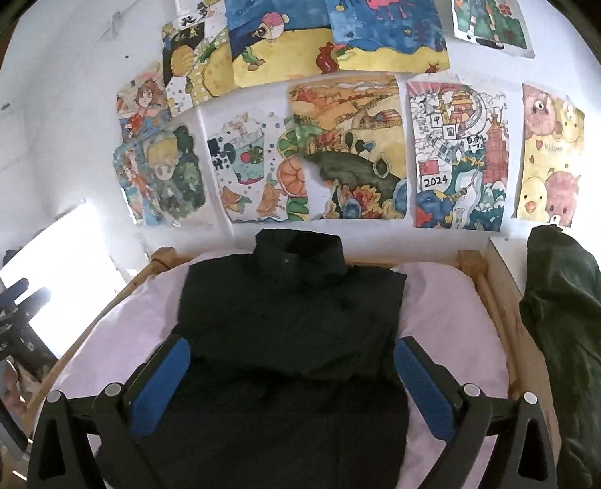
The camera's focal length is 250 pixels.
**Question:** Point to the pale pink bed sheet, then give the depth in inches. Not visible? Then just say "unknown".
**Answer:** 448,307, 16 in

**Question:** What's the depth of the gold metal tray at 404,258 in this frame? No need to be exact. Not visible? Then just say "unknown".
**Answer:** unknown

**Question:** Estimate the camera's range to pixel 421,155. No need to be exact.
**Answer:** 20 in

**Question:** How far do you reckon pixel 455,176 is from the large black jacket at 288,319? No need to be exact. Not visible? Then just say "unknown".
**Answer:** 20 in

